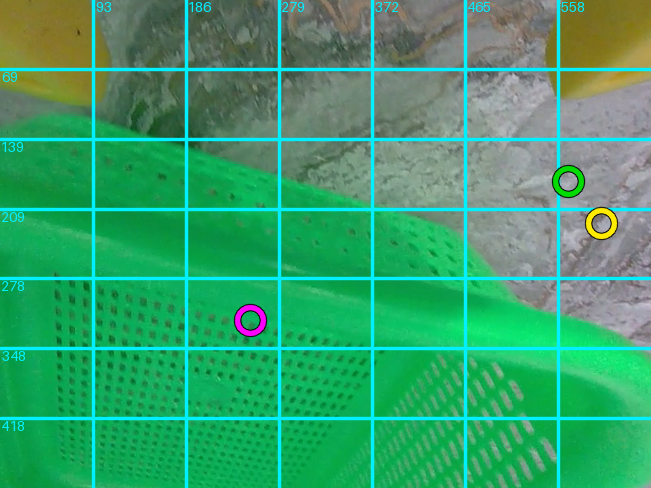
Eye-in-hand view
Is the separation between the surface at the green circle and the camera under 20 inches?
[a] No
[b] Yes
b
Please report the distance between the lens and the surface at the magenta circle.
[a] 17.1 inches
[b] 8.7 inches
b
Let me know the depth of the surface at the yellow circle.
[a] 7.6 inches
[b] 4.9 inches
a
